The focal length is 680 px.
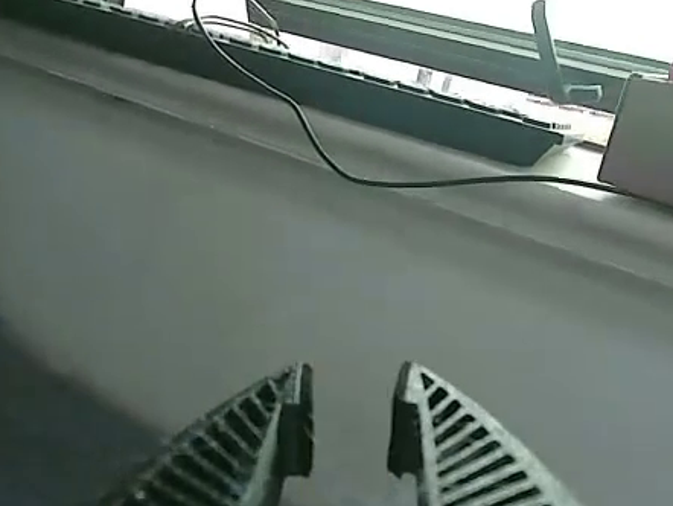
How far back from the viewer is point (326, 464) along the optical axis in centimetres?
45.3

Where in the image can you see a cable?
(357,180)

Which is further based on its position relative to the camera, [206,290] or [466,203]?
[206,290]

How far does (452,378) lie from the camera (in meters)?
0.389

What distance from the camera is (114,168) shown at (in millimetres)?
503

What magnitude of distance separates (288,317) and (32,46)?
256 millimetres

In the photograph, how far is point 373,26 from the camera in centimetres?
74.3

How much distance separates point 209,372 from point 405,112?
0.249 metres

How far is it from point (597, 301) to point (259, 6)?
0.619 m

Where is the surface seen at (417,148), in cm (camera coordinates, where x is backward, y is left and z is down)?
(-34.1, -4.1, -5.2)

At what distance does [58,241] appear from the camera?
0.556 m

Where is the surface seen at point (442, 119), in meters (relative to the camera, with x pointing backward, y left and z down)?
(-0.342, -0.053, -0.067)

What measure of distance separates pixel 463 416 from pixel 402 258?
282 mm

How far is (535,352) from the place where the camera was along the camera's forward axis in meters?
0.359

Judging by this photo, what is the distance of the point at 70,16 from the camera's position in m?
0.436

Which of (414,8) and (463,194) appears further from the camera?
(414,8)

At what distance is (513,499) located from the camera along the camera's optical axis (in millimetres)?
91

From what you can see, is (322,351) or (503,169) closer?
(503,169)
